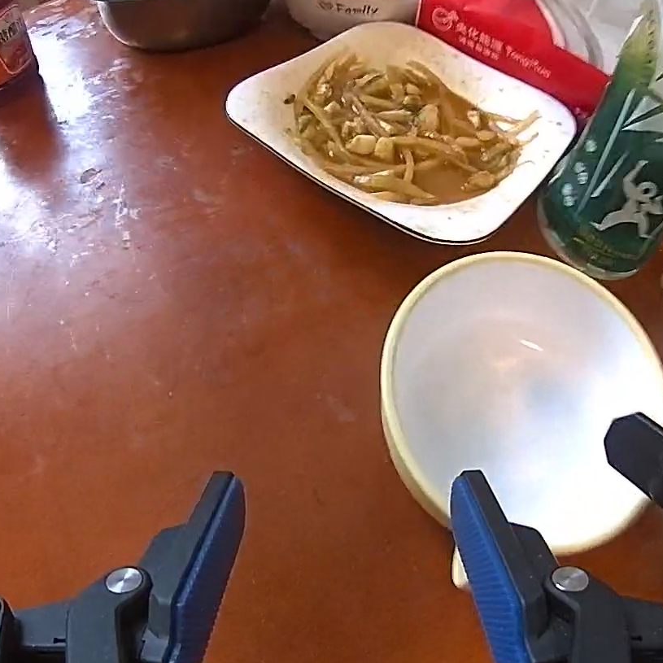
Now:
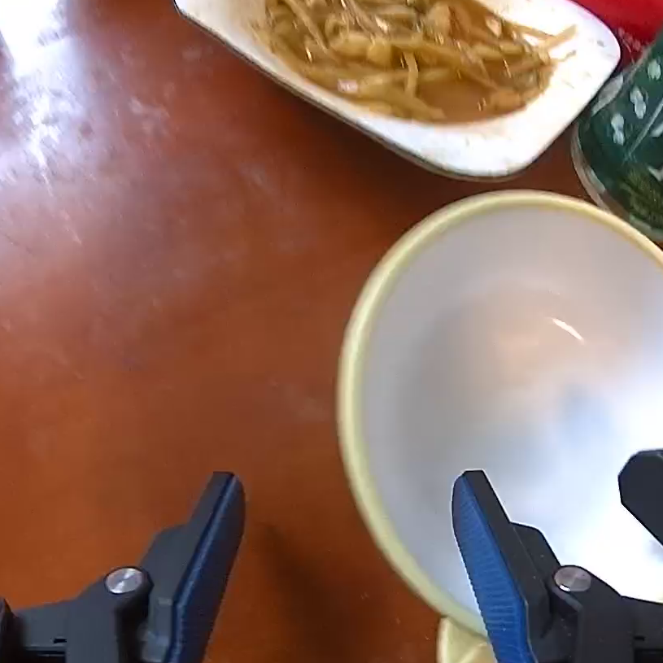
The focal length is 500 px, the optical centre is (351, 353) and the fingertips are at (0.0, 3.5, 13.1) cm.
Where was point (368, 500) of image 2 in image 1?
[404, 477]
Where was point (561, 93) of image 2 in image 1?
[526, 170]
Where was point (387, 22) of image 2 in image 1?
[388, 123]
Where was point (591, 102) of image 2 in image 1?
[548, 175]
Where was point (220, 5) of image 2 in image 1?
[260, 114]
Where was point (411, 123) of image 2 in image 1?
[409, 205]
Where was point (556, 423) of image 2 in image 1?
[537, 419]
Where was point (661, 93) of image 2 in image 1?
[596, 162]
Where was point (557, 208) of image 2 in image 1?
[521, 262]
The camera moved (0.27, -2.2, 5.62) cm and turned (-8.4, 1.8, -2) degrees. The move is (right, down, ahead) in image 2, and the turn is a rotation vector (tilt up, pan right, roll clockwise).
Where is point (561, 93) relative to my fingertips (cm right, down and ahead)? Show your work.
In image 1: (526, 170)
Lens distortion: too large to triangulate
Depth by eye ≈ 17.5 cm
Right of the camera ≈ 8.8 cm
Down from the camera ≈ -10.8 cm
From the fingertips = (right, down, depth) - fingertips = (8.8, -10.8, 17.5) - (0.0, 3.5, 13.1) = (8.8, -14.3, 4.4) cm
Would closing now pinch that exact spot? no
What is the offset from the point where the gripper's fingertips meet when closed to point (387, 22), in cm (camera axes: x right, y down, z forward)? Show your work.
In image 1: (388, 123)
Lens distortion: too large to triangulate
Depth by eye ≈ 18.3 cm
Right of the camera ≈ 1.6 cm
Down from the camera ≈ -14.4 cm
From the fingertips = (right, down, depth) - fingertips = (1.6, -14.4, 18.3) - (0.0, 3.5, 13.1) = (1.6, -17.9, 5.2) cm
Would closing now pinch that exact spot? no
